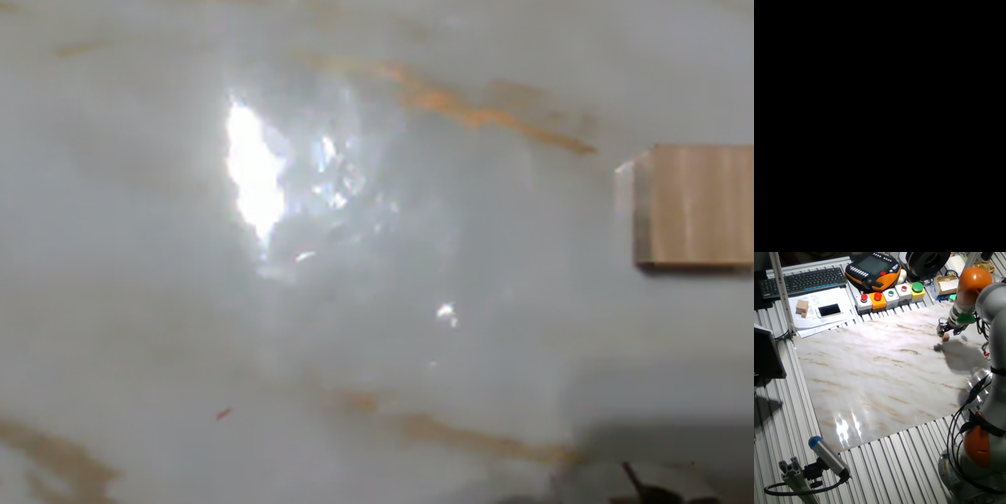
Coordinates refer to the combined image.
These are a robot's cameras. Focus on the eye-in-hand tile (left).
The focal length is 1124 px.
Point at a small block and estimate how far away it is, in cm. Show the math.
Position in the image: (702, 205)
Endpoints: (701, 146), (701, 267)
Size in pixels = 267 - 146 = 121 px
Real size ≈ 3.1 cm
Distance from the camera = focal length * real size / size in pixels = 1124 * 3.1 / 121 = 28.8 cm
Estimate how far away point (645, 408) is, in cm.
31.0
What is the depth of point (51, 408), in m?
0.312
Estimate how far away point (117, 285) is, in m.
0.314
